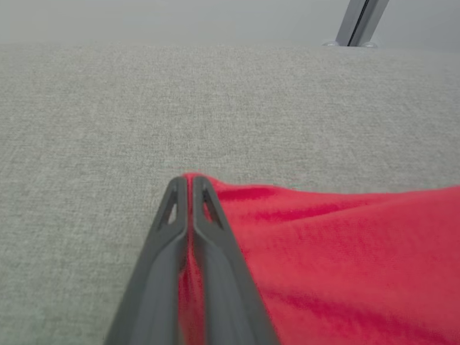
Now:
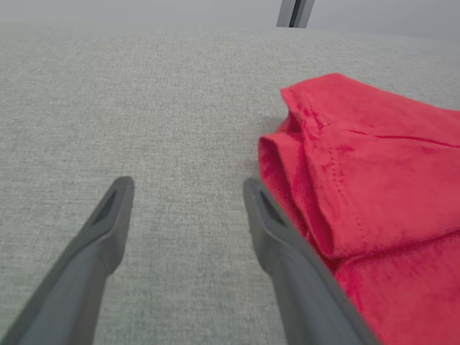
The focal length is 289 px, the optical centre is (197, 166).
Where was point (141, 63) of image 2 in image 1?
[235, 144]
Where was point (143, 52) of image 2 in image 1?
[228, 116]
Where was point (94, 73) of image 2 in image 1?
[166, 171]
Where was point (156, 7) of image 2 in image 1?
[196, 8]
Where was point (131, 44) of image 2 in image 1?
[205, 100]
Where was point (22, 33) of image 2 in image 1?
[41, 71]
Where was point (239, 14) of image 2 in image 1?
[297, 16]
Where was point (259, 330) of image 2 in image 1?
out of view
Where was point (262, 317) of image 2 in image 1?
out of view
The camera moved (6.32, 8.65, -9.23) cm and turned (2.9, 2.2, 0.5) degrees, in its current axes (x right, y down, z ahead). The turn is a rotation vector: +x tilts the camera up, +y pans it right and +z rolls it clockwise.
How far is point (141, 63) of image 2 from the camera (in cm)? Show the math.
In image 1: (235, 144)
Lens distortion: small
Corrected for the turn = (235, 144) rotated by (-2.9, -2.2, -0.5) degrees = (224, 158)
Parallax in y = 158 - 63 = 95 px
Pixels from centre = 158 - 166 = -8 px
Depth = (focal length * move down - pixels from centre * move ahead) / parallax = (289 * 8.65 - (-8) * (-9.23)) / 95 = (2499.85 - 73.84) / 95 = 2426.01 / 95 = 25.5 cm
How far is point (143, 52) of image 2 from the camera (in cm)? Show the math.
In image 1: (228, 116)
Lens distortion: small
Corrected for the turn = (228, 116) rotated by (-2.9, -2.2, -0.5) degrees = (216, 131)
Parallax in y = 131 - 52 = 79 px
Pixels from centre = 131 - 166 = -35 px
Depth = (focal length * move down - pixels from centre * move ahead) / parallax = (289 * 8.65 - (-35) * (-9.23)) / 79 = (2499.85 - 323.05) / 79 = 2176.8 / 79 = 27.6 cm
